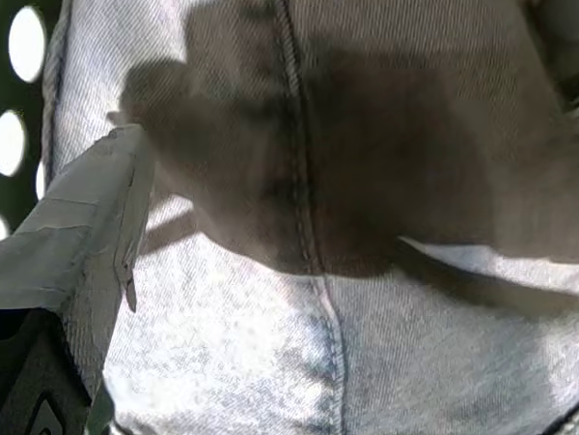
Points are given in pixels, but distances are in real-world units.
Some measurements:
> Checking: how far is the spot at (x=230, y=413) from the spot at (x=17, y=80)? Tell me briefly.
~9.8 centimetres
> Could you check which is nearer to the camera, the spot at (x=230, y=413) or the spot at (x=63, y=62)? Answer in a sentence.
The spot at (x=63, y=62) is closest.
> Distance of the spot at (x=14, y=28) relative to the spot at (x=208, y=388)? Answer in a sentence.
That's roughly 10.0 centimetres.
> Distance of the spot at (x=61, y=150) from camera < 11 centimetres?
No
